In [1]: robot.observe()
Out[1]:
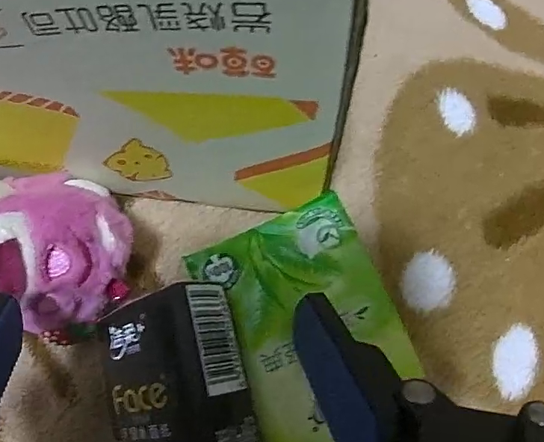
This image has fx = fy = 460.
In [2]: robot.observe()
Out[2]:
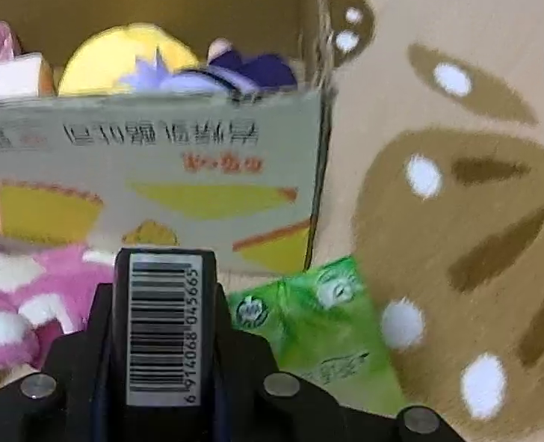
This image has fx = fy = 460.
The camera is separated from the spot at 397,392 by 6.0 inches.
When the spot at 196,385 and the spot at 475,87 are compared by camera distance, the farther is the spot at 475,87.
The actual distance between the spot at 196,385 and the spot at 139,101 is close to 2.8 inches.
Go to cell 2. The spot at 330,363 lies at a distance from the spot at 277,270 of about 2.2 inches.
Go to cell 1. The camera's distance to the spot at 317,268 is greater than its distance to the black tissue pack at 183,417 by 1.1 inches.
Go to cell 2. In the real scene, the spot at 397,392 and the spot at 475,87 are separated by 7.8 inches, point to point.
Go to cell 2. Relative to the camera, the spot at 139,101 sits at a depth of 4.4 inches.
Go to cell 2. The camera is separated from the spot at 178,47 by 8.9 inches.
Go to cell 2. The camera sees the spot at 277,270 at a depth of 7.9 inches.
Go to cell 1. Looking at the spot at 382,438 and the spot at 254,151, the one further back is the spot at 254,151.
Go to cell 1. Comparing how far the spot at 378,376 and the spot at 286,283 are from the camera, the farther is the spot at 286,283.
